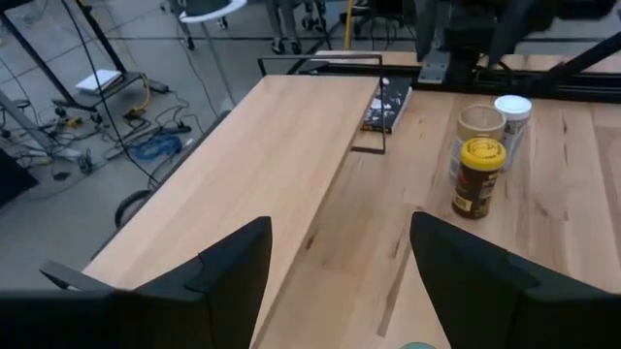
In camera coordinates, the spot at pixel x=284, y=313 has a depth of 0.384 m.
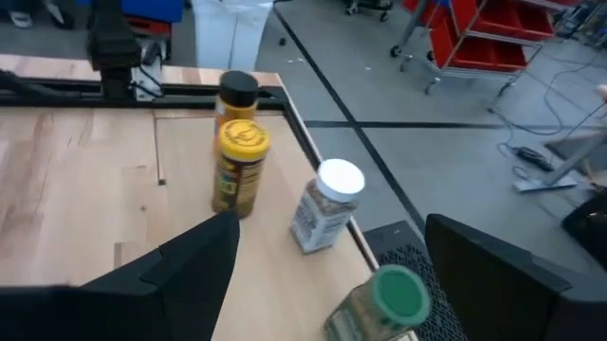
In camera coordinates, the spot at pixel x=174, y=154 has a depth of 0.590 m.
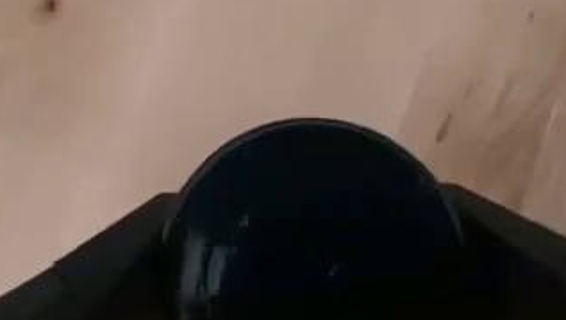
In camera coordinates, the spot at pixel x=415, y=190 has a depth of 0.084 m.
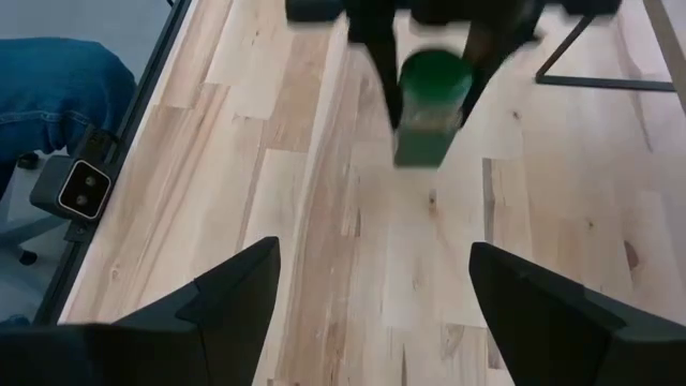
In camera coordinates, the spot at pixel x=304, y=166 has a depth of 0.352 m.
